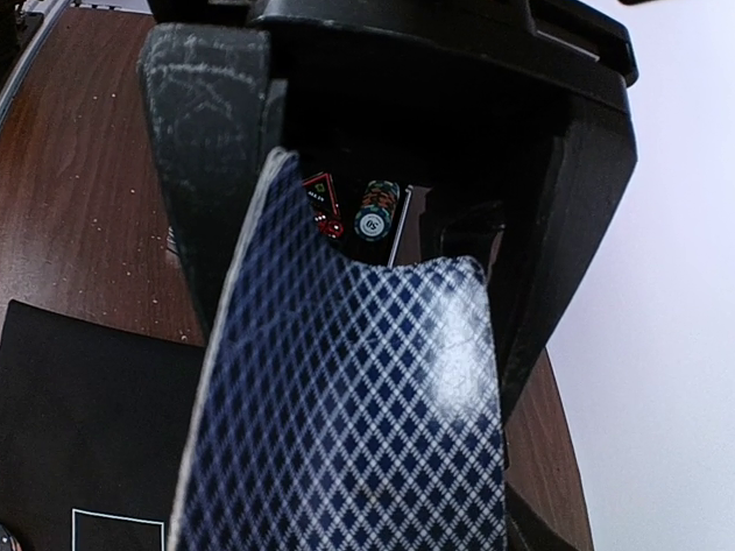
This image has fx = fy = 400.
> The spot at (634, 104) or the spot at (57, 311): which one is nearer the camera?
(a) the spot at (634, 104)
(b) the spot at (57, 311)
(b) the spot at (57, 311)
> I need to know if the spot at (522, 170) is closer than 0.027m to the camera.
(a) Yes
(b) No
(b) No
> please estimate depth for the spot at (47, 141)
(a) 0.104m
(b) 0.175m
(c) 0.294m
(c) 0.294m
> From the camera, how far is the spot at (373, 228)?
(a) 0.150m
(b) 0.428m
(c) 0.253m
(b) 0.428m
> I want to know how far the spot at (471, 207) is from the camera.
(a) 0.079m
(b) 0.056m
(a) 0.079m
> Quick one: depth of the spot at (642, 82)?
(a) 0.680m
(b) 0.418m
(b) 0.418m
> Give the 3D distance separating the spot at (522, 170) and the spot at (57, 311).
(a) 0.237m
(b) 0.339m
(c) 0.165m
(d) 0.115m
(b) 0.339m
